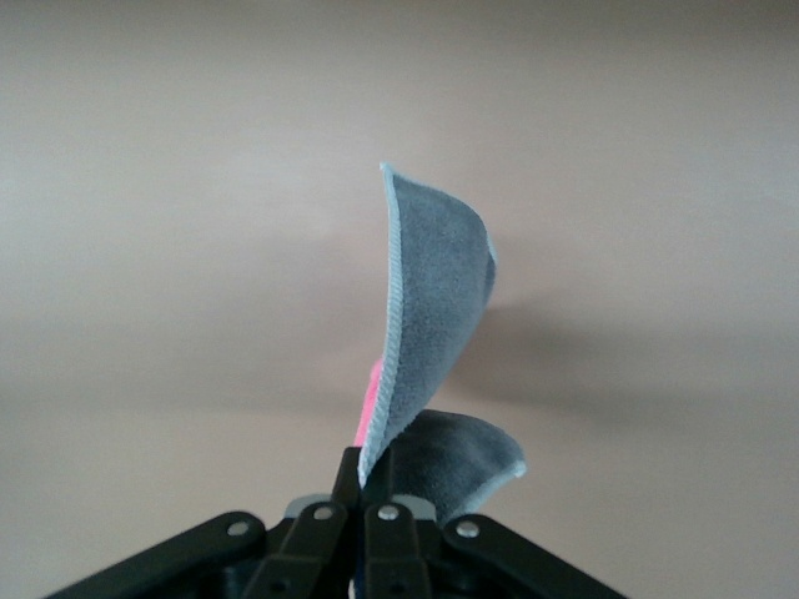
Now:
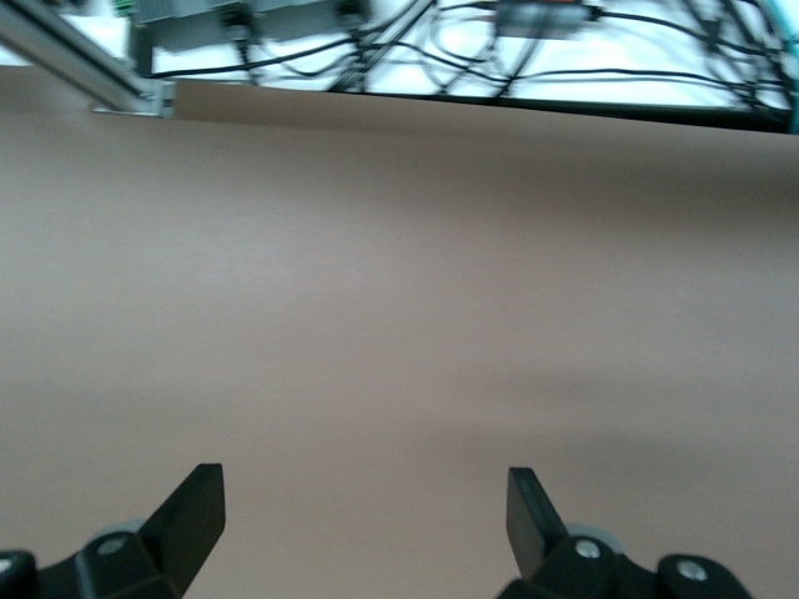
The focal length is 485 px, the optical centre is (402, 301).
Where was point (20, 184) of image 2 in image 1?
[189, 61]
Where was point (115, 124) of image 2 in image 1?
out of view
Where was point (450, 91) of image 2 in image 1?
out of view
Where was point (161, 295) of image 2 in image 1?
[358, 167]
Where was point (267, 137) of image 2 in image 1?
out of view
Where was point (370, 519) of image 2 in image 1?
[605, 387]
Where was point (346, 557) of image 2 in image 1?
[580, 427]
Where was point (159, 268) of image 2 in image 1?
[352, 138]
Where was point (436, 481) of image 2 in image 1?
[677, 341]
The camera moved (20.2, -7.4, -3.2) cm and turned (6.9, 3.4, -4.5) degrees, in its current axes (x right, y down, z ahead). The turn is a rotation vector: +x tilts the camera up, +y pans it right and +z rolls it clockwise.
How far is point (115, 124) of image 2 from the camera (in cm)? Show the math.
Match in image 1: out of view, so can't triangulate
Depth ≈ 54.0 cm
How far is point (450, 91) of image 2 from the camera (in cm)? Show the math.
Match in image 1: out of view, so can't triangulate
Depth ≈ 51.6 cm
